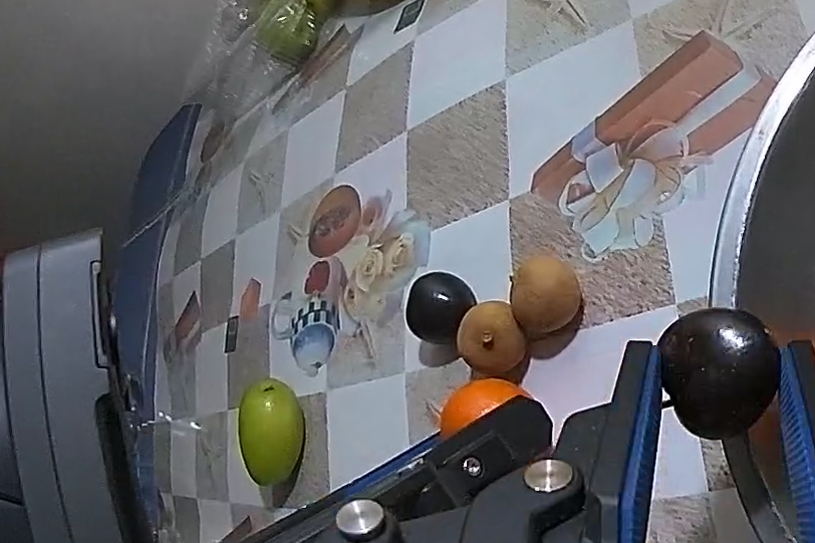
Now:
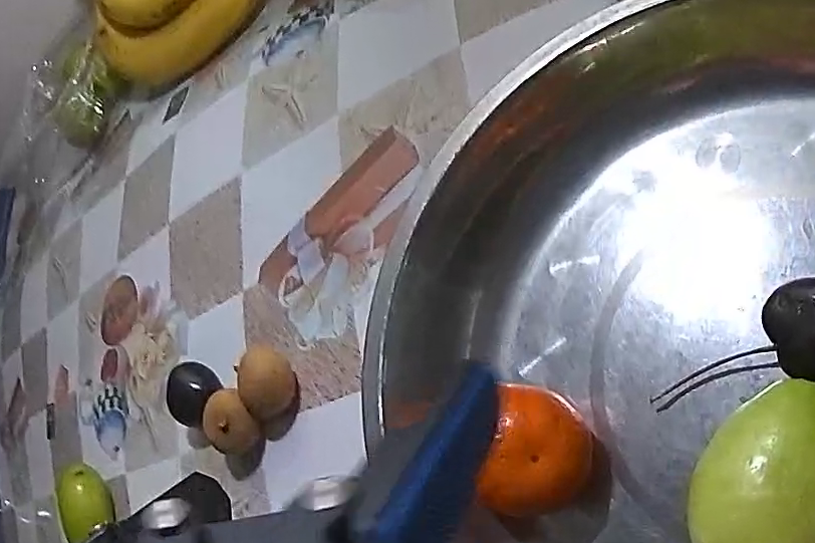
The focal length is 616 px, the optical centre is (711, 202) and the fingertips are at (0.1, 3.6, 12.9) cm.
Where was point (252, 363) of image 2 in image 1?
[534, 274]
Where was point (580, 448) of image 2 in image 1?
out of view
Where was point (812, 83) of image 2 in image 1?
out of view
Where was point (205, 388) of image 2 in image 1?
[457, 301]
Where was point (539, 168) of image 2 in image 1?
out of view
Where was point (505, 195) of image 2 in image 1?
out of view
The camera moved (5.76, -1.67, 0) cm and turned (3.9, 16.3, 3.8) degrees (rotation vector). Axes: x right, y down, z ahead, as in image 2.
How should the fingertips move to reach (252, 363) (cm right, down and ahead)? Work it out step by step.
Match in image 1: (534, 274)
Lens distortion: too large to triangulate
Estimated depth ≈ 17.2 cm
Right of the camera ≈ -16.6 cm
Down from the camera ≈ 5.8 cm
Offset = (right, down, depth) - fingertips = (-16.6, 5.8, 17.2) - (0.1, 3.6, 12.9) = (-16.7, 2.2, 4.3) cm
Between the fingers? no
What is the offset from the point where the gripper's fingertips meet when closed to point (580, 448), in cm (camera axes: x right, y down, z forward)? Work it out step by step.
Match in image 1: out of view, so can't triangulate
Estimated depth ≈ 15.1 cm
Right of the camera ≈ -3.5 cm
Down from the camera ≈ 6.5 cm
Offset = (right, down, depth) - fingertips = (-3.5, 6.5, 15.1) - (0.1, 3.6, 12.9) = (-3.6, 2.9, 2.2) cm
Between the fingers? no
